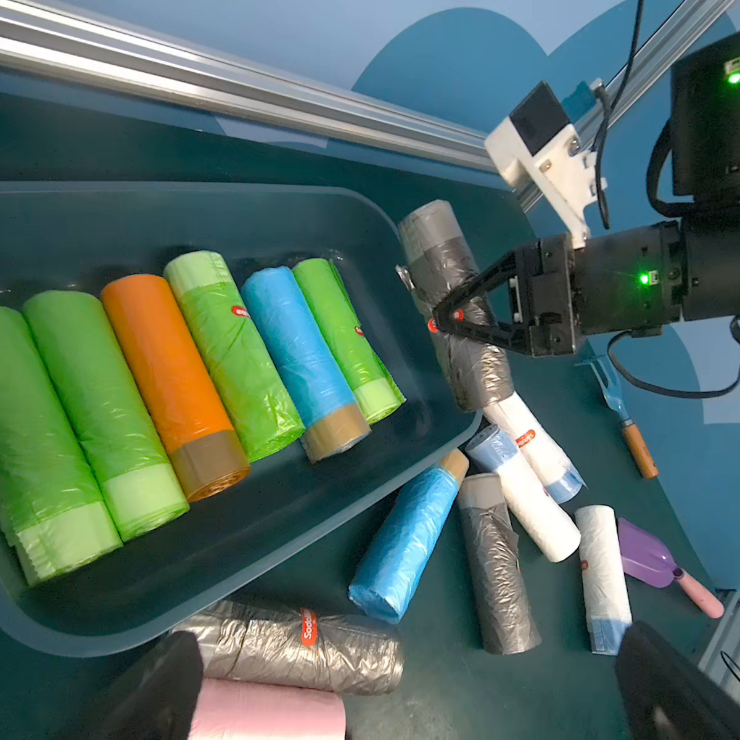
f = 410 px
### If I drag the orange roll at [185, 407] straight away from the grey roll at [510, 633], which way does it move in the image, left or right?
left

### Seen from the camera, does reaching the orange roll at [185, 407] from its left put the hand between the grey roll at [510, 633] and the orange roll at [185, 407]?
no

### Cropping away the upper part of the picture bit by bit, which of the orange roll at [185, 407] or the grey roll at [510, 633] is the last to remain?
the grey roll

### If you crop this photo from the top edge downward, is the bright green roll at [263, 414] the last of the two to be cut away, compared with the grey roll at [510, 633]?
no

